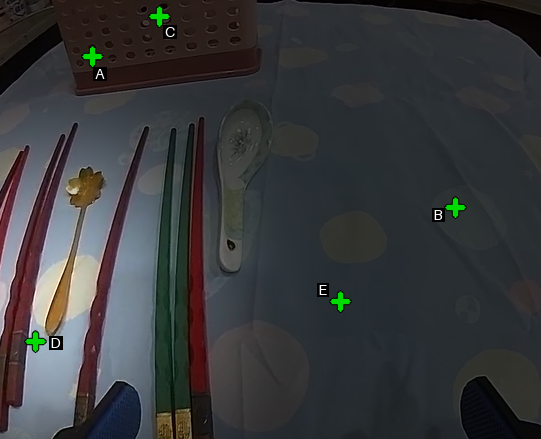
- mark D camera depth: 17.2 cm
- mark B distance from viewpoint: 20.9 cm
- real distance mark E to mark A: 31.6 cm
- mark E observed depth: 17.5 cm
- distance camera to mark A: 32.5 cm
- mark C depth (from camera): 29.9 cm
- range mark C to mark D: 26.6 cm
